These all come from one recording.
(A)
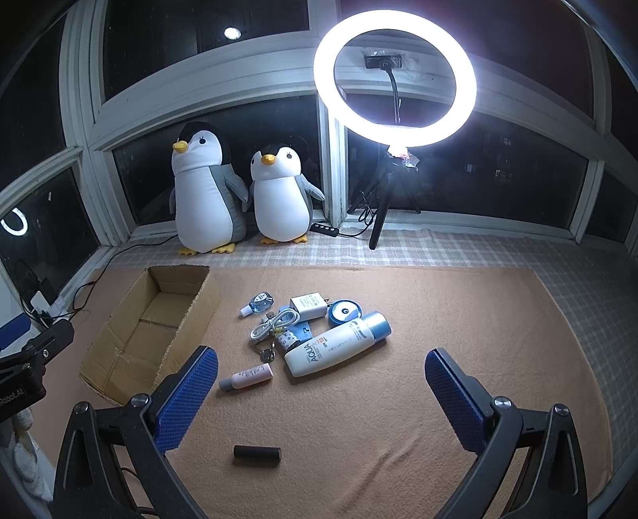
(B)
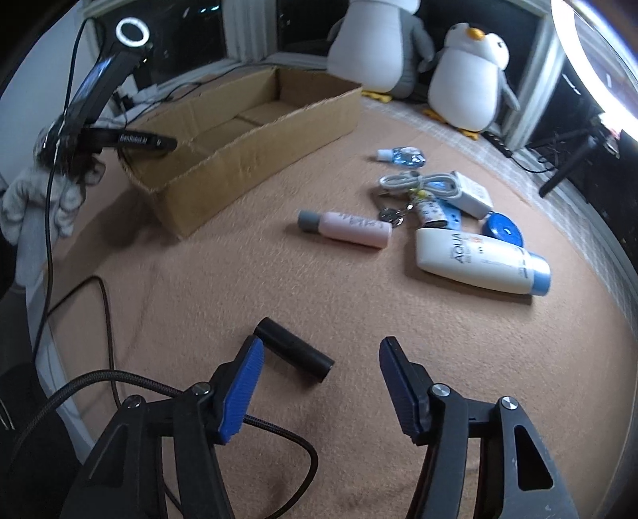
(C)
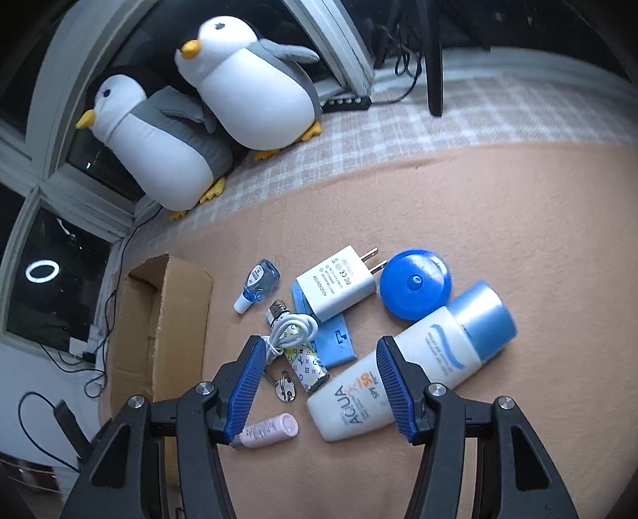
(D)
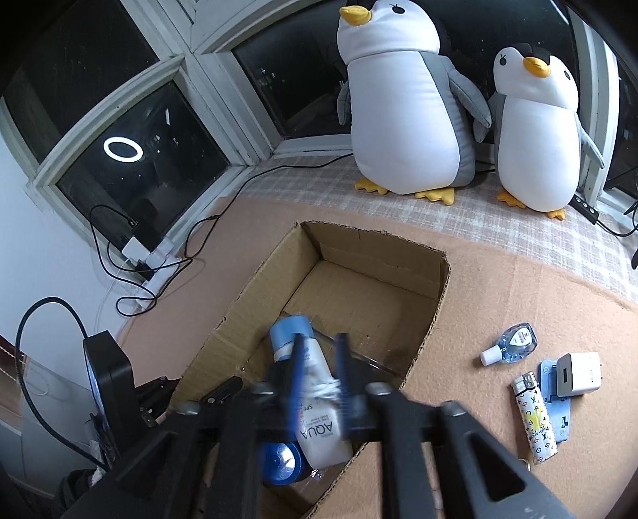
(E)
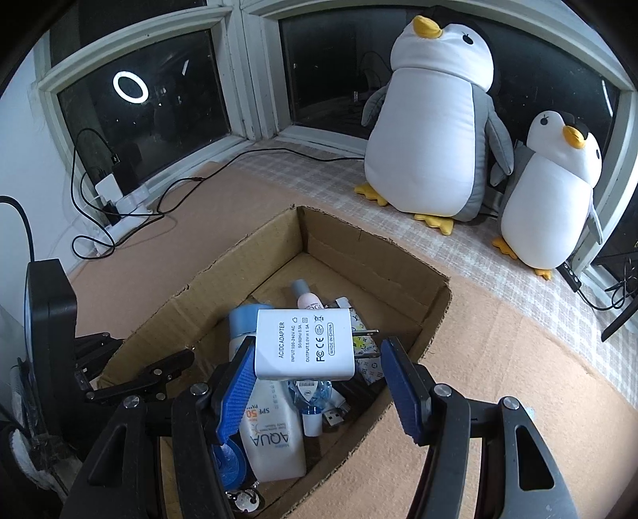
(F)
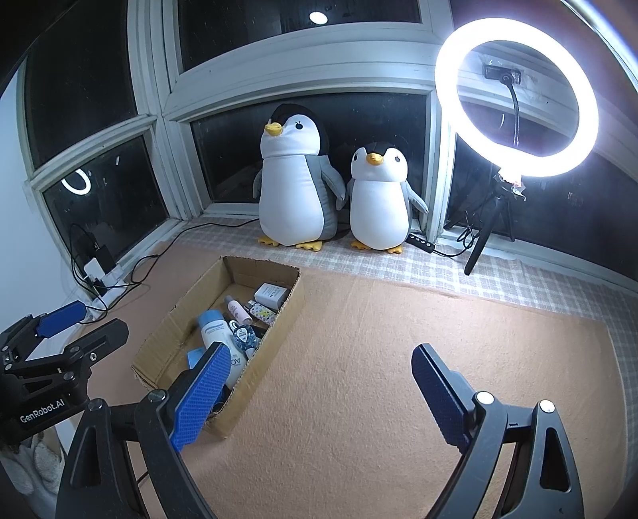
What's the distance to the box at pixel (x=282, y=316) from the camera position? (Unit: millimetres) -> 323 mm.
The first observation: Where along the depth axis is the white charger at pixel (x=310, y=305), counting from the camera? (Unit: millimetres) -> 358 mm.
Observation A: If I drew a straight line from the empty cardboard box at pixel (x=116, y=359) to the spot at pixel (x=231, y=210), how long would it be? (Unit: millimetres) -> 383 mm.
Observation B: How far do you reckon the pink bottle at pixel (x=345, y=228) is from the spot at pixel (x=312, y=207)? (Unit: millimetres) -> 46 mm.
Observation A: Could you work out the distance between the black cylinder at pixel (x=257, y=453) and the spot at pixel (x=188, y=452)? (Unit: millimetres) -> 95 mm.
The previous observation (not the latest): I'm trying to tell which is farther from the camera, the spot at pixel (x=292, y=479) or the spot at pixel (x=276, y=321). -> The spot at pixel (x=292, y=479).
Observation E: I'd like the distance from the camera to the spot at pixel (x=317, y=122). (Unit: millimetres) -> 488 mm.
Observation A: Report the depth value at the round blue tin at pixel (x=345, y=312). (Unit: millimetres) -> 364 mm.
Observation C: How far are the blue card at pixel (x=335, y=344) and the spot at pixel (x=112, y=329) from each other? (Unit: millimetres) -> 586 mm.
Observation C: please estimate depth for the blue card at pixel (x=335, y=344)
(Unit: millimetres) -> 172 mm.
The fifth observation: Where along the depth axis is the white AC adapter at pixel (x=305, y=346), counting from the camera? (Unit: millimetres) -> 109 mm.
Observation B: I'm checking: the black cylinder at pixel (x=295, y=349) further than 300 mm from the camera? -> No.
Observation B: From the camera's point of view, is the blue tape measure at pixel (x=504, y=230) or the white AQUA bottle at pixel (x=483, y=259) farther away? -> The blue tape measure.
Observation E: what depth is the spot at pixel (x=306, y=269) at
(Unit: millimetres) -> 258 mm.
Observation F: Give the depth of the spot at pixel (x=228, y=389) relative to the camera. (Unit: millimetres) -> 281 mm.
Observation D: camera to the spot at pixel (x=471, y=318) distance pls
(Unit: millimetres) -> 197 mm.
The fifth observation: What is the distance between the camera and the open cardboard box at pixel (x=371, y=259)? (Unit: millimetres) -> 216 mm.
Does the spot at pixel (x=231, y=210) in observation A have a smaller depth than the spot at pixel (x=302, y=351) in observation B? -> No.
